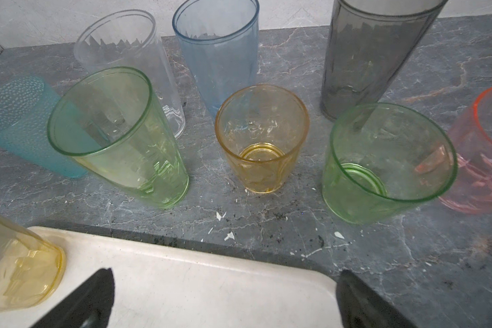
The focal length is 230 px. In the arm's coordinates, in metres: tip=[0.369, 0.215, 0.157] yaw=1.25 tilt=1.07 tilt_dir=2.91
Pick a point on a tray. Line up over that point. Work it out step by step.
Tray: at (195, 300)
Where the gripper would land: (251, 300)
Error right in the picture: about -0.055 m
Error up in the picture: about 0.000 m
Picture right, in the arm's axes = (cos(yaw), sin(yaw)) = (cos(1.25), sin(1.25)) = (0.315, 0.949)
Picture up, in the arm's axes = (-sin(yaw), cos(yaw)) = (-0.949, 0.315)
Move = error right * picture right + error up * picture up = -0.055 * (0.315, 0.949) + 0.000 * (-0.949, 0.315) = (-0.017, -0.052) m
Target = tip + move = (0.369, 0.215) + (-0.017, -0.052) = (0.352, 0.163) m
Distance to move = sqrt((-0.017)^2 + (-0.052)^2) = 0.055 m
Lined up before the move (within 0.02 m)? 0.055 >= 0.02, so no
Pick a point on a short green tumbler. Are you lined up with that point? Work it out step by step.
Short green tumbler: at (107, 123)
Where the gripper would land: (251, 300)
Error right in the picture: about -0.121 m
Error up in the picture: about 0.126 m
Picture right, in the arm's axes = (cos(yaw), sin(yaw)) = (cos(1.25), sin(1.25)) = (0.315, 0.949)
Picture up, in the arm's axes = (-sin(yaw), cos(yaw)) = (-0.949, 0.315)
Move = error right * picture right + error up * picture up = -0.121 * (0.315, 0.949) + 0.126 * (-0.949, 0.315) = (-0.158, -0.075) m
Target = tip + move = (0.369, 0.215) + (-0.158, -0.075) = (0.211, 0.140) m
Distance to move = sqrt((-0.158)^2 + (-0.075)^2) = 0.175 m
Lined up (within 0.02 m)? 0.175 >= 0.02, so no
